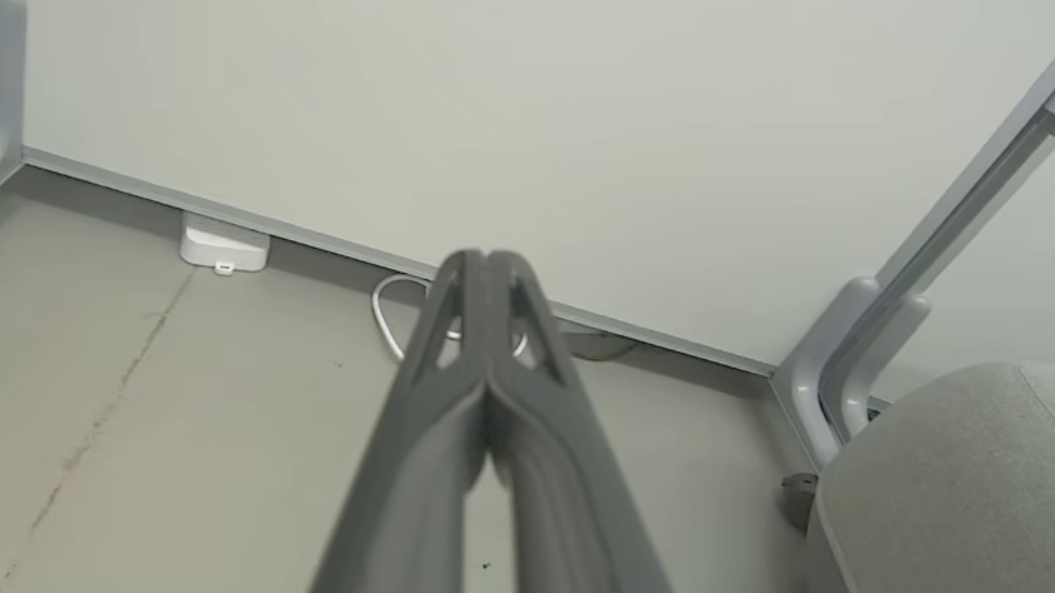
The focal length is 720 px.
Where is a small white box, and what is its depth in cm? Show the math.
Location: (220, 246)
Edges: (182, 236), (266, 261)
Span in the image = sqrt((266 - 182)^2 + (261 - 236)^2) = 88 px
Actual span: about 9.2 cm
Distance = focal length * actual span / span in the image = 720 * 9.2 / 88 = 75.3 cm
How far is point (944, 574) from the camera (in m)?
0.531
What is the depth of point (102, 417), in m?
0.611
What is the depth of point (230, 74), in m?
0.696
